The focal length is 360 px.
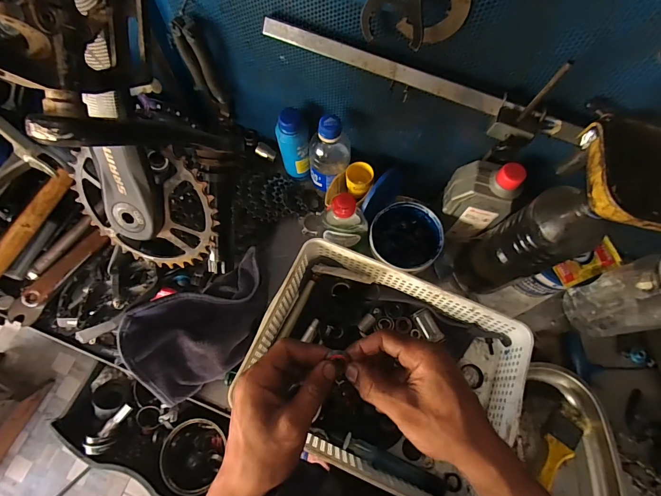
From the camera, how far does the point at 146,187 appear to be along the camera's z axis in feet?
0.93

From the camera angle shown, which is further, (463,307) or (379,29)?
(463,307)

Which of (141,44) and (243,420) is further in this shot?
(243,420)

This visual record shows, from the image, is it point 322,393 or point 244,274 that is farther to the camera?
point 244,274

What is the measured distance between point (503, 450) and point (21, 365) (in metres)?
1.69

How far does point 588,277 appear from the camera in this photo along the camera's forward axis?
0.48 meters

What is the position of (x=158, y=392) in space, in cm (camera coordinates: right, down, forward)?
(-21.0, 17.7, 43.7)

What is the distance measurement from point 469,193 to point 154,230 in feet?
1.21

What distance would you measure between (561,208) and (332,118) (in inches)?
11.29

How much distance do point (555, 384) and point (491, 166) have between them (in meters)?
0.33

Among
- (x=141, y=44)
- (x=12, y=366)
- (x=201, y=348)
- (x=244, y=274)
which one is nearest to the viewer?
(x=141, y=44)

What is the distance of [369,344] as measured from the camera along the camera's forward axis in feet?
1.07

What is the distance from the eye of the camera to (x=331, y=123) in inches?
18.45

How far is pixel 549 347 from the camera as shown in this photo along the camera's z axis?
555 millimetres

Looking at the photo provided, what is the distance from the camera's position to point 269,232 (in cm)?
59.8

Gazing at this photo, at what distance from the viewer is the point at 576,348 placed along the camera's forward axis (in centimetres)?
52.2

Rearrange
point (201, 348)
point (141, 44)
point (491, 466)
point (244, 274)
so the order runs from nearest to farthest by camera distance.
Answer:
point (141, 44), point (491, 466), point (201, 348), point (244, 274)

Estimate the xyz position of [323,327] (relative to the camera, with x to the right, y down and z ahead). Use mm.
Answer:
(-11, 116, 523)

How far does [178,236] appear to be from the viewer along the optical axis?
0.34 m

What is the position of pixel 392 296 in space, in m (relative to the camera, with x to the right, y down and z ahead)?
(0.093, 0.073, 0.538)

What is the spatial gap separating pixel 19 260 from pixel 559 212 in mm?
717

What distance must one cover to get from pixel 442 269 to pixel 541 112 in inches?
10.44

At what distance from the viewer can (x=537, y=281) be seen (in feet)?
1.68
